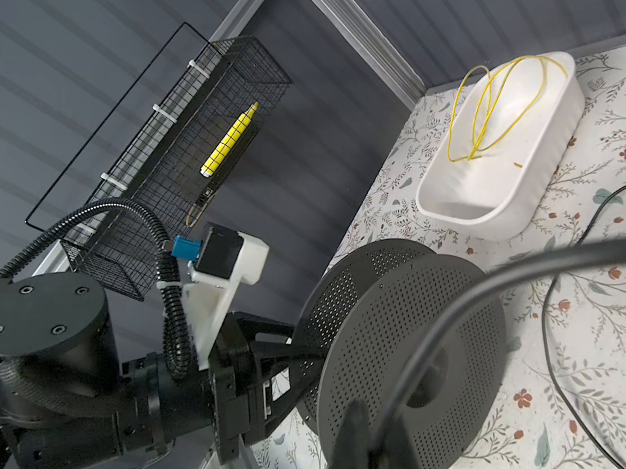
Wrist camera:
> which of the surface at (173, 113) and the surface at (470, 205) does the camera see from farther away
Format: JSON
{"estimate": "surface at (173, 113)"}
> Compute the depth of the surface at (374, 194) in camera coordinates. [centimetres] Format: JSON
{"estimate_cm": 74.1}
> Compute the depth of the surface at (359, 137) in camera coordinates. [centimetres] Format: JSON
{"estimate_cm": 81.1}
> I need to know: is the surface at (46, 102) nearer the camera than the surface at (581, 389) is? Format: JSON
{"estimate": false}
> I want to know how far the surface at (264, 345) is from the camera. [centimetres] Format: JSON
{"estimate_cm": 30.4}
> How long would a straight line from the surface at (470, 205) to the surface at (359, 137) be in centimetres? Format: JSON
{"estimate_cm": 36.4}
